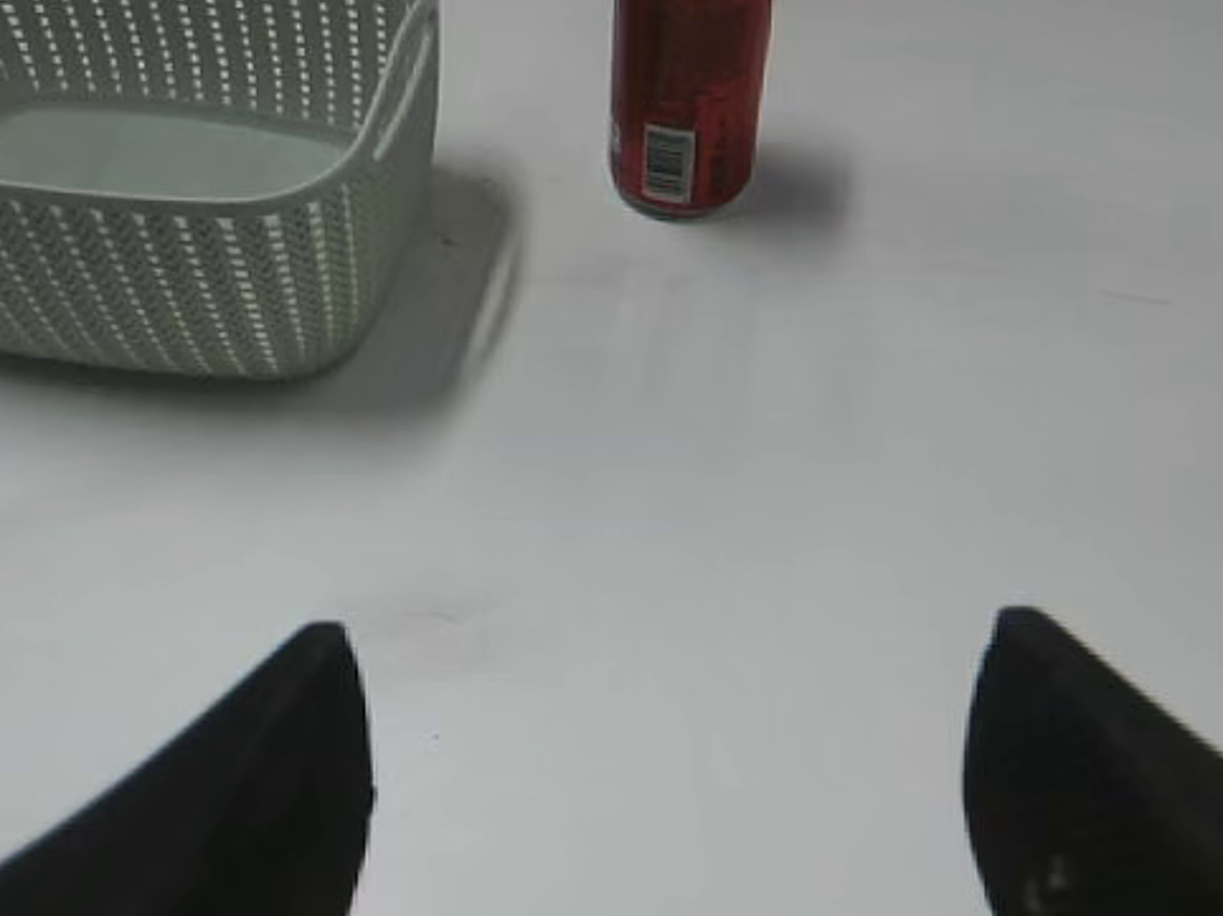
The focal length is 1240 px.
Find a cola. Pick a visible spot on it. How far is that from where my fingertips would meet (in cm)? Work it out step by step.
Where the fingertips would meet: at (676, 722), depth ≈ 12.1 cm
Cola: at (693, 59), depth ≈ 41.2 cm
Ahead = object depth - fingertip depth = 41.2 - 12.1 = 29.1 cm
Right of the fingertips ≈ 0.3 cm
Down from the fingertips ≈ -15.8 cm
Total distance = √(ahead² + right² + down²) = √(29.1² + 0.3² + (-15.8)²) = 33.1 cm
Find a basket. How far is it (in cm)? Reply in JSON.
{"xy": [150, 143], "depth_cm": 47.5}
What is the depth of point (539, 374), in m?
0.415
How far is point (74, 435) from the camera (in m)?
0.390
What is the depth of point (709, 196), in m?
0.459
